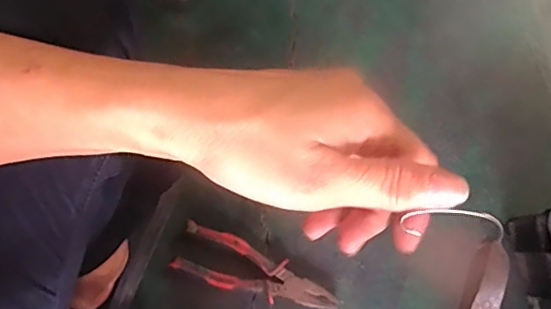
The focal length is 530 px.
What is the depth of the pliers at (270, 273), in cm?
64.1
